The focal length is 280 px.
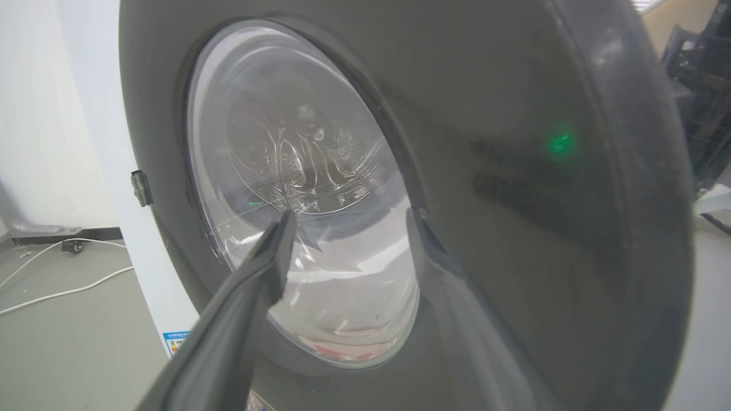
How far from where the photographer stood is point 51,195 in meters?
0.875

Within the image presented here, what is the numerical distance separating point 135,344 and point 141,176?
0.525 meters

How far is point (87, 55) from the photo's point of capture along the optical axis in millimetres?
311

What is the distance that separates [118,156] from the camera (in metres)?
0.362

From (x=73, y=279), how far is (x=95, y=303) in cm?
16.4

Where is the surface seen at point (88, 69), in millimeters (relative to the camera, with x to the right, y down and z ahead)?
(-326, -153, 317)

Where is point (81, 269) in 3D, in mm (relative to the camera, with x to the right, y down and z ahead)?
(-886, 229, 848)

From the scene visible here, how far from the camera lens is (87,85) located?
12.75 inches

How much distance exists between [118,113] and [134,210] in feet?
0.452

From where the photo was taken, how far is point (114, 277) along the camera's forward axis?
0.827 m

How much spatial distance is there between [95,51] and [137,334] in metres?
0.651

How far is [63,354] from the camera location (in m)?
0.592

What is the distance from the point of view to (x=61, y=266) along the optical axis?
0.852 m

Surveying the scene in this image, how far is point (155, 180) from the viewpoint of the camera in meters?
0.341

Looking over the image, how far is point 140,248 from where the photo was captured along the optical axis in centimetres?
42.5

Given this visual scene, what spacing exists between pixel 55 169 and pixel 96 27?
2.862ft

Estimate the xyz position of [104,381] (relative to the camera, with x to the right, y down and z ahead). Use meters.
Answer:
(-0.536, 0.383, 0.549)

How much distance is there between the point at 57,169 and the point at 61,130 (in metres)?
0.138
